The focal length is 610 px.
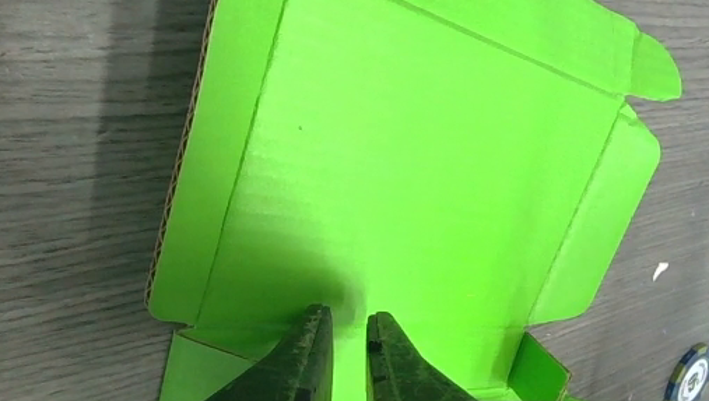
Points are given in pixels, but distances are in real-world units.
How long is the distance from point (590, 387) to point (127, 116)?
21.1 centimetres

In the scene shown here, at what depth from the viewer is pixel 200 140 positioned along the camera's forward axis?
121 millimetres

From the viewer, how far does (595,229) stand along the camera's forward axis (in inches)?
7.98

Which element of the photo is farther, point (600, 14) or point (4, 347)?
point (600, 14)

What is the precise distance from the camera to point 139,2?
0.360ft

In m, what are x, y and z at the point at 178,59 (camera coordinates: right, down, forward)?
(-0.033, -0.026, 0.116)

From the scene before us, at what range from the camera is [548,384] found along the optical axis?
0.623 ft

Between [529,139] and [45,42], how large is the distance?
122 mm

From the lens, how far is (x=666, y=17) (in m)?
0.201

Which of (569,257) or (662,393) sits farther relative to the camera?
(662,393)

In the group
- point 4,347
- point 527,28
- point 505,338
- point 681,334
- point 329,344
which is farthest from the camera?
point 681,334

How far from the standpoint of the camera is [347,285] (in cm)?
15.2

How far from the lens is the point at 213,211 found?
12.7cm

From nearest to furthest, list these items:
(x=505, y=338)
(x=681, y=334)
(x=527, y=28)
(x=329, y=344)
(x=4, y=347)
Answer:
1. (x=4, y=347)
2. (x=329, y=344)
3. (x=527, y=28)
4. (x=505, y=338)
5. (x=681, y=334)

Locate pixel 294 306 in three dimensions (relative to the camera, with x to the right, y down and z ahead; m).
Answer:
(-0.015, 0.026, 0.146)

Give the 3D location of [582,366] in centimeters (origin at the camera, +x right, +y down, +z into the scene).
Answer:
(9.0, 6.6, 23.4)

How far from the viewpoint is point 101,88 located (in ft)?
0.361

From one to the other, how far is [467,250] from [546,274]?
0.039 meters

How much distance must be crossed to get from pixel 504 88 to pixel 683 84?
97mm

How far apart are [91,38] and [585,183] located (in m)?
0.147

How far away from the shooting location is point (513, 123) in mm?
166

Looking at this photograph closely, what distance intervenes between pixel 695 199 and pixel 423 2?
171mm

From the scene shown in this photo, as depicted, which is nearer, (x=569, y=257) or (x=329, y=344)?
(x=329, y=344)
